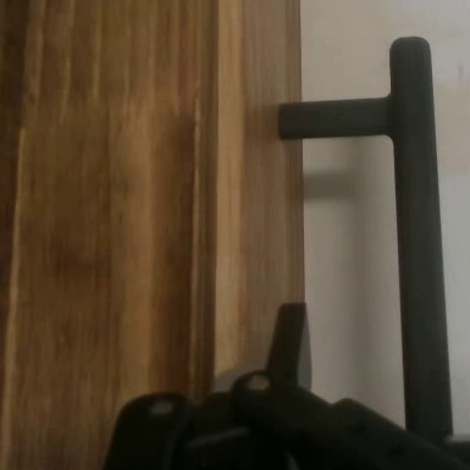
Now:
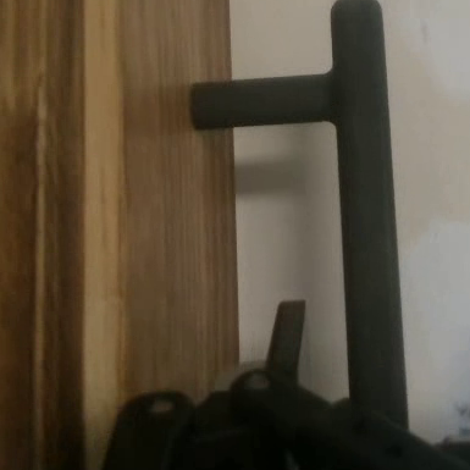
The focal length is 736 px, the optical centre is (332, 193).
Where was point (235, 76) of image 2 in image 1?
[306, 100]
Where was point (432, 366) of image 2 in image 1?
[464, 346]
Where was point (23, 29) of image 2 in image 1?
[185, 57]
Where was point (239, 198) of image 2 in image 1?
[306, 201]
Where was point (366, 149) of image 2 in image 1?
[418, 156]
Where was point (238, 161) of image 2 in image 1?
[306, 171]
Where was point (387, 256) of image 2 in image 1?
[434, 240]
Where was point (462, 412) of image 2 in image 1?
out of view
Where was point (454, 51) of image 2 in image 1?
out of view
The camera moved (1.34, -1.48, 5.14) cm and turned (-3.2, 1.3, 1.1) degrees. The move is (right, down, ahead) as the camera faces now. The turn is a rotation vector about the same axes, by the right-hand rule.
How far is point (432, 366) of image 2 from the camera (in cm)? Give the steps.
Same point in image 1: (464, 346)
Lens distortion: small
Corrected for the turn = (464, 346) rotated by (3.2, -1.3, -1.1) degrees = (448, 301)
Disparity in y = 301 - 366 = -65 px
Pixels from centre = 301 - 193 = 108 px
Depth = (focal length · move down - pixels from centre · move ahead) / disparity = (736 · (-1.48) - 108 · 5.14) / (-65) = (-1089.28 - 555.12) / (-65) = -1644.4 / (-65) = 25.3 cm
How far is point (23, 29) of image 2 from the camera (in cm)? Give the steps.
Same point in image 1: (185, 57)
Lens distortion: small
Corrected for the turn = (185, 57) rotated by (3.2, -1.3, -1.1) degrees = (163, 16)
Disparity in x = 163 - 23 = 140 px
Pixels from centre = 163 - 332 = -169 px
Depth = (focal length · move right - pixels from centre · move ahead) / disparity = (736 · 1.34 - (-169) · 5.14) / 140 = (986.24 - (-868.66)) / 140 = 1854.9 / 140 = 13.2 cm
